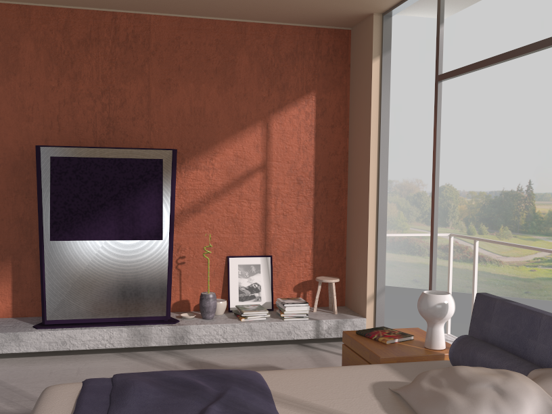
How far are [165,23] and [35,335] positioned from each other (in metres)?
3.10

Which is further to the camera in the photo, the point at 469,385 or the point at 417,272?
the point at 417,272

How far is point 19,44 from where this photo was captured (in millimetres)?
5459

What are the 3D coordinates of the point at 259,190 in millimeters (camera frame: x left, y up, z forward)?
(167, 167, 6050)

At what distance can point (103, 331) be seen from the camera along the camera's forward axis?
518cm

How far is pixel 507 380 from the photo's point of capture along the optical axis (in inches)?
94.6

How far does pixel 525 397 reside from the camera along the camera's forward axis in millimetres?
2282

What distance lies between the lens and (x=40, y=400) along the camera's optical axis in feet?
8.83

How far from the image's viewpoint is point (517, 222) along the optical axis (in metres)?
20.9

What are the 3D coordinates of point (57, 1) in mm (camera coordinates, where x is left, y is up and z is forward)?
(1969, 1847, 5406)

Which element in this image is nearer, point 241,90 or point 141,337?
point 141,337

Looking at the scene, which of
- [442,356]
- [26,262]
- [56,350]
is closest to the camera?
[442,356]

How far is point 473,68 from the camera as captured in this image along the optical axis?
168 inches

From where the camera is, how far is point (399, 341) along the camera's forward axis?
3.79 m

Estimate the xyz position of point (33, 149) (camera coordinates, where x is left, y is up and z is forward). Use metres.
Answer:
(2.24, 0.53, 5.52)

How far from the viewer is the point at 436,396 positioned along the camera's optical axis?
251 centimetres

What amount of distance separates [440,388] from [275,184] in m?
3.74

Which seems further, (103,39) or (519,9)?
(519,9)

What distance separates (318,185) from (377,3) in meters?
1.85

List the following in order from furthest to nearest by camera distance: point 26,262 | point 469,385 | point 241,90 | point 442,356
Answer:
point 241,90 → point 26,262 → point 442,356 → point 469,385

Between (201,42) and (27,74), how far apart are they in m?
1.64

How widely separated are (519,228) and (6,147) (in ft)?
62.2

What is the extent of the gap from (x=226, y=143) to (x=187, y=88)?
2.13 ft
